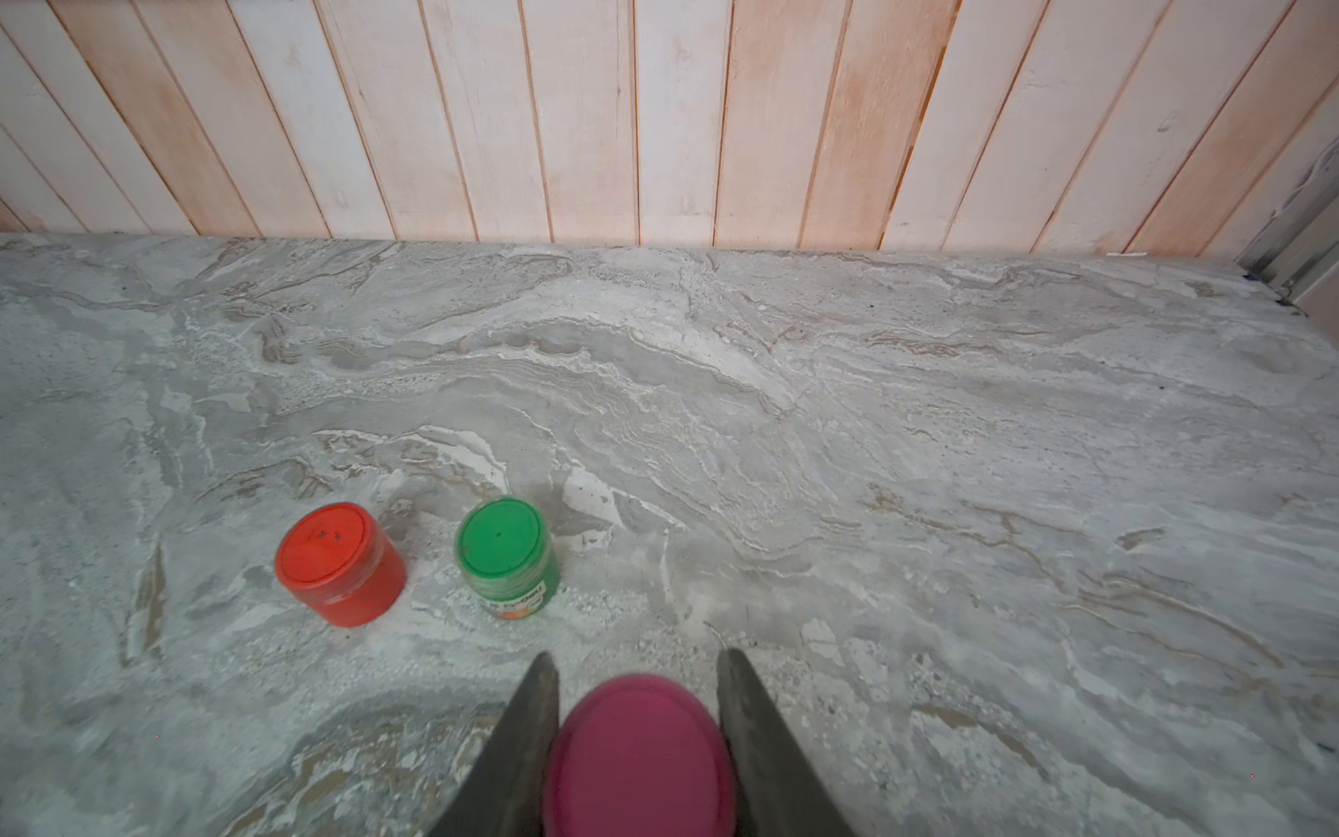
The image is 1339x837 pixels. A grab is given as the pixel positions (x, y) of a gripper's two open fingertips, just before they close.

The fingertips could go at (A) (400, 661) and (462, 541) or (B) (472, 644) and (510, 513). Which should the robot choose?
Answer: B

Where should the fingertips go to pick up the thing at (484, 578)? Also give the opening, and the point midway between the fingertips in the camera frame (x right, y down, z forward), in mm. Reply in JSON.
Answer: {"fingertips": [[449, 615], [578, 537]], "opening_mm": 56, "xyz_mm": [-51, 61, 190]}

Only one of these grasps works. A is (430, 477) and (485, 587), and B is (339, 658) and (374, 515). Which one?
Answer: B

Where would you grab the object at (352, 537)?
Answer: [[291, 642], [416, 526]]

